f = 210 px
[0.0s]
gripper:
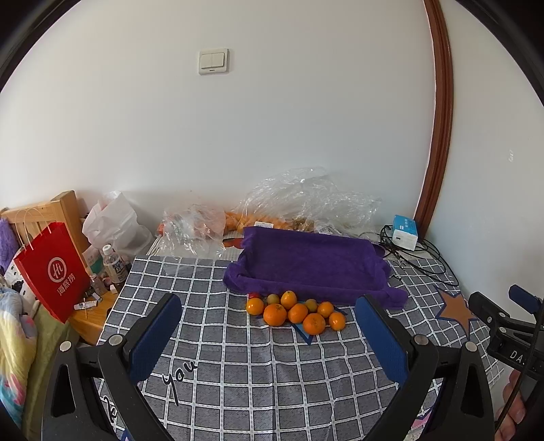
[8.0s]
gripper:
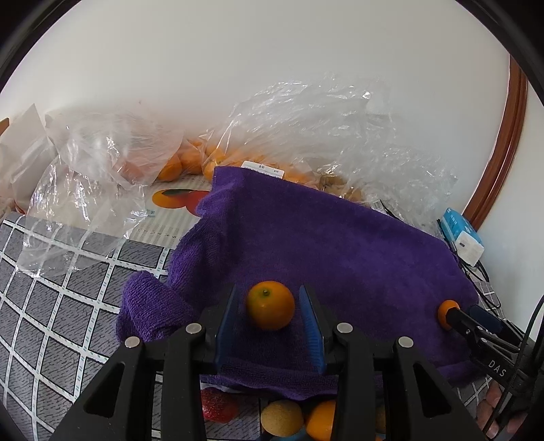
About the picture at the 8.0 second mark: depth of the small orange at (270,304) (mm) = 117
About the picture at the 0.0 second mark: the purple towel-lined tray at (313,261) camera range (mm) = 512
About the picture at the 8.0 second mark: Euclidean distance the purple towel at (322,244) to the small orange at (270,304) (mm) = 120
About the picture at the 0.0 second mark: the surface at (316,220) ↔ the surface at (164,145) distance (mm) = 537
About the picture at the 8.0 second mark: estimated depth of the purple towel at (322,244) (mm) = 219
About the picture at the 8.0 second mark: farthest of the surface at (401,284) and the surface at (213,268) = surface at (401,284)
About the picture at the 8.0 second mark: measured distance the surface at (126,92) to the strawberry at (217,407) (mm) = 450
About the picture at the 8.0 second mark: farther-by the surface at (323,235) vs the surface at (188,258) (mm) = 106
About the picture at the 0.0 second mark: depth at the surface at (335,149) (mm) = 593
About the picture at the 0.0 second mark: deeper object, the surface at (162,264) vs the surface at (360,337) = surface at (162,264)
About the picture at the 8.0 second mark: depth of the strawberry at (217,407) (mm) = 79
